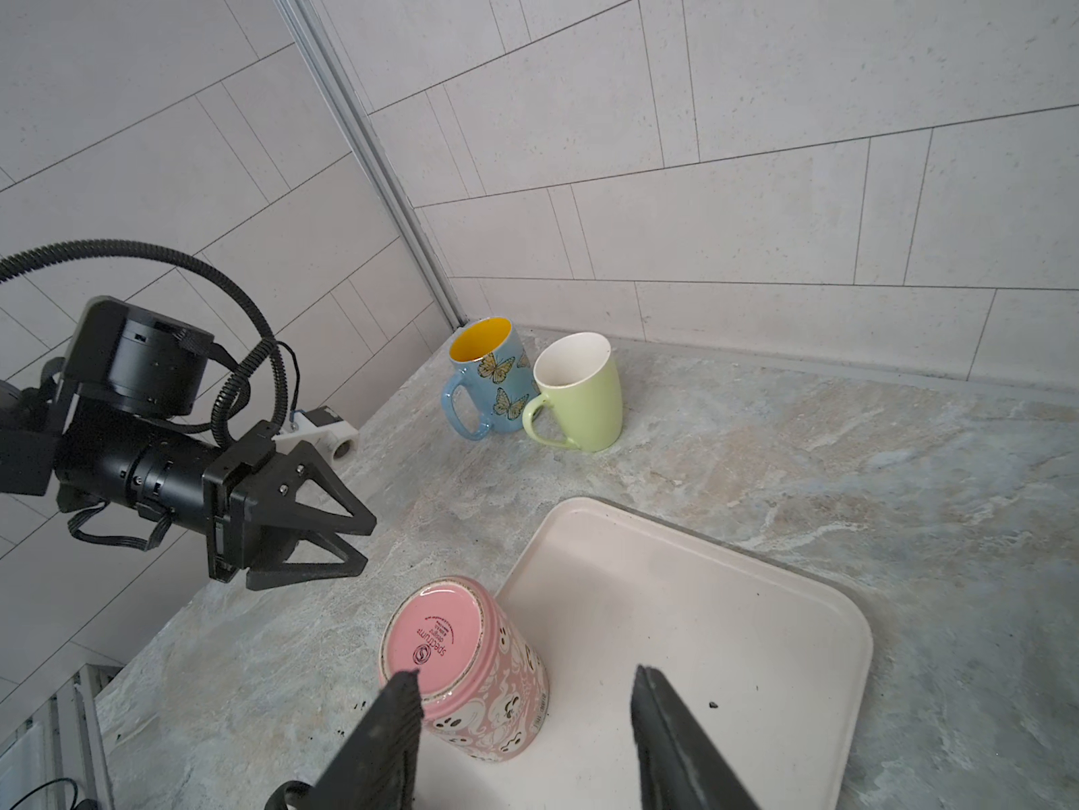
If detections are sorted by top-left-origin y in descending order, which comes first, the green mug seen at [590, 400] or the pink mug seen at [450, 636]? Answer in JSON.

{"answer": "the pink mug"}

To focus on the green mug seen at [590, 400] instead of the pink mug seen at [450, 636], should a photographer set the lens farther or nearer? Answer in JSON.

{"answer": "farther"}

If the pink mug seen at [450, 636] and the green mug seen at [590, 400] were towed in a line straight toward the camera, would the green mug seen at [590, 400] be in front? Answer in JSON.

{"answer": "no"}

